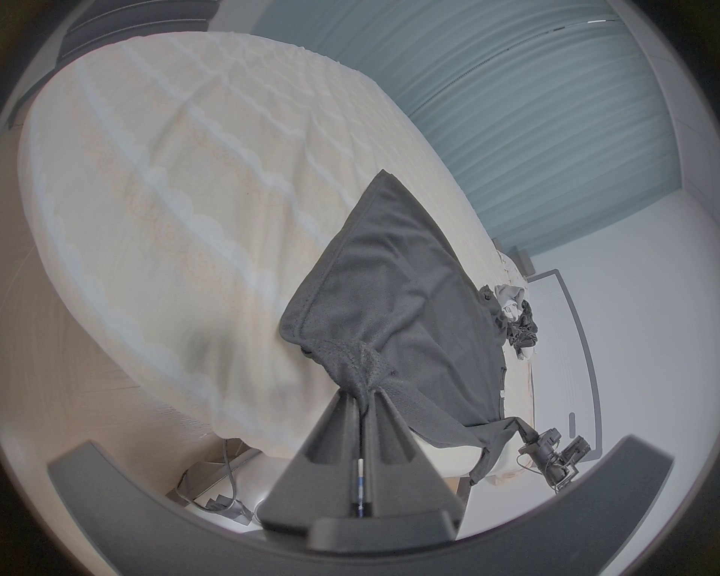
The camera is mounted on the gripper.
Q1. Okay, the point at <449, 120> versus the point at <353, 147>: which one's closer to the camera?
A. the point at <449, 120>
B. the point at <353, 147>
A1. B.

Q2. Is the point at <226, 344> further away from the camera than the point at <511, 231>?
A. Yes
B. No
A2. B.

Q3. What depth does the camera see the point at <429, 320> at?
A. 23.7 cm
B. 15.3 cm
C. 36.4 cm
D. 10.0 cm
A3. A.

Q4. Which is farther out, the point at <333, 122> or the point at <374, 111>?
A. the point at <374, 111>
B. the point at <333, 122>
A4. A.

